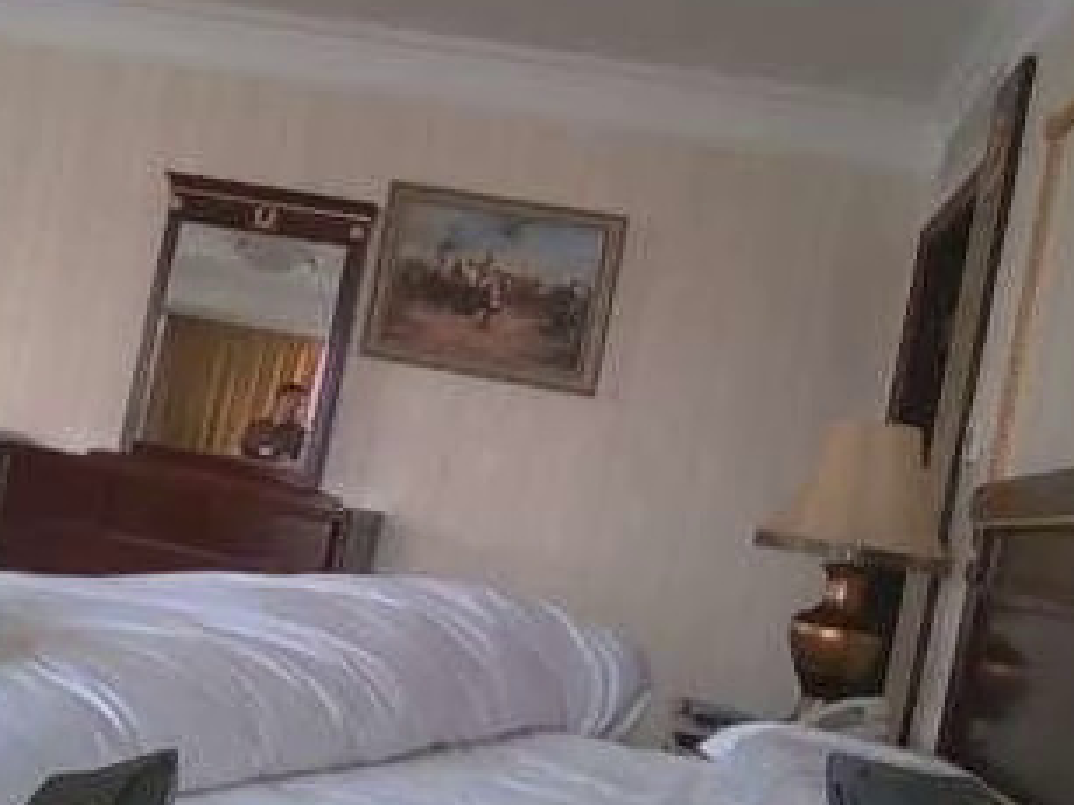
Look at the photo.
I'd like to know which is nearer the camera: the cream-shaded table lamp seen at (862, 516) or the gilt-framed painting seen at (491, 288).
The cream-shaded table lamp sits closer.
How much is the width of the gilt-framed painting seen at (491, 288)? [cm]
Best guess: 78.5 centimeters.
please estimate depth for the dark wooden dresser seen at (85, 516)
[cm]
Roughly 424.9 centimeters.
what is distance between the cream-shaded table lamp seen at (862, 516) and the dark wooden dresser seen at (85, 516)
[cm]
The distance is about 237.3 centimeters.
